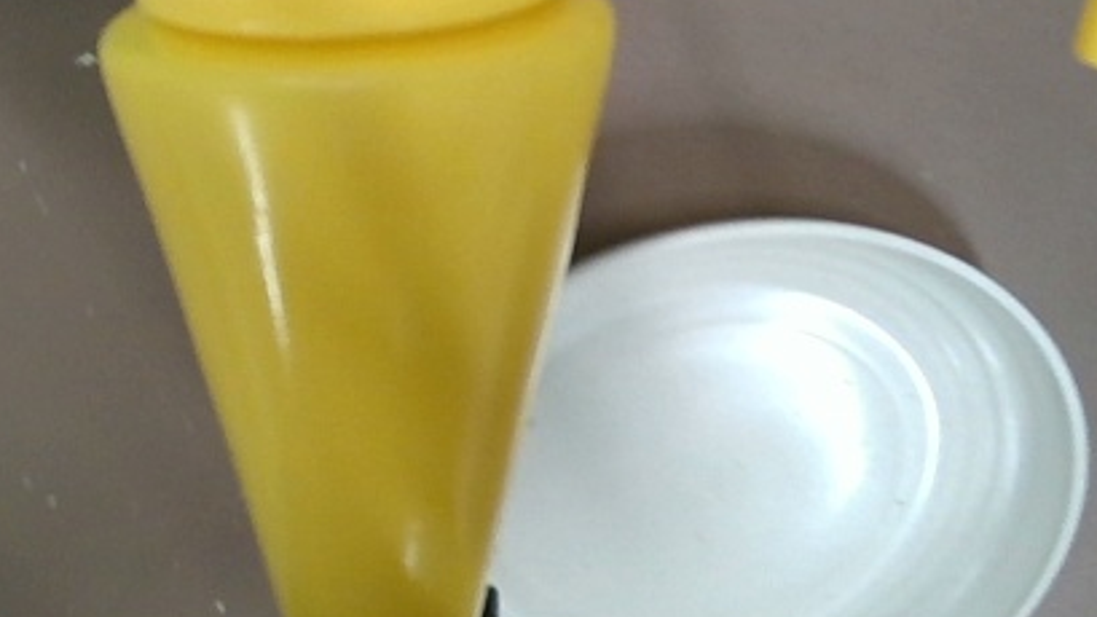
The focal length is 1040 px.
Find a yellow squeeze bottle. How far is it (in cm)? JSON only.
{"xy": [355, 65], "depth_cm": 9.4}
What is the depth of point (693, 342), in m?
0.274
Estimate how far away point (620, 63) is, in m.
0.243
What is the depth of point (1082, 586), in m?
0.341
